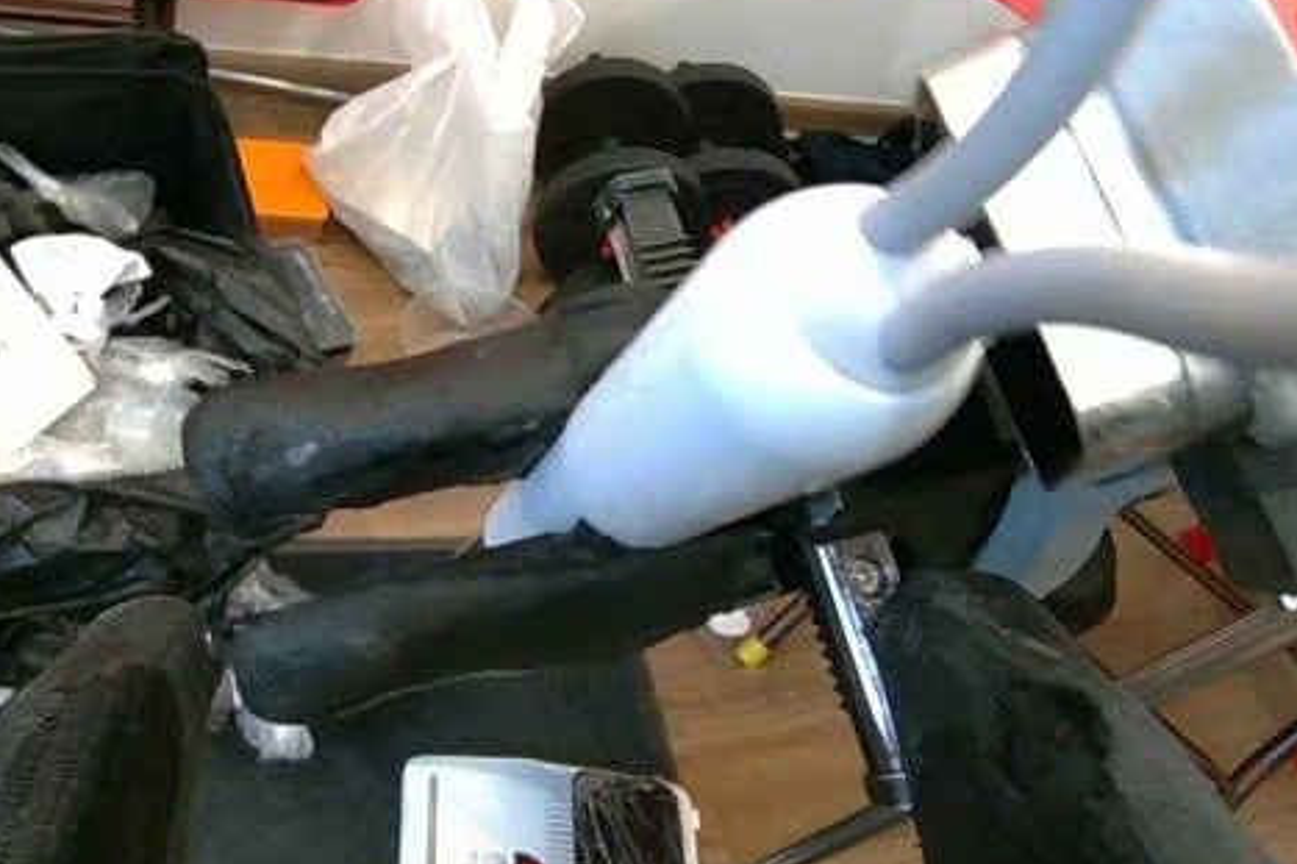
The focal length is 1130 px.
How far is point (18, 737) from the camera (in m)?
0.075
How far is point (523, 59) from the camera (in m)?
1.064
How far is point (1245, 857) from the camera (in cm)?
6.5
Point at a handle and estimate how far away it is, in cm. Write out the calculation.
Pixel: (301, 445)
Edge pixels: (417, 358), (449, 481)
Size in the image = sqrt((449 - 417)^2 + (481 - 358)^2) = 127 px
Actual size: about 1.6 cm
Distance = focal length * actual size / size in the image = 1130 * 1.6 / 127 = 14.2 cm
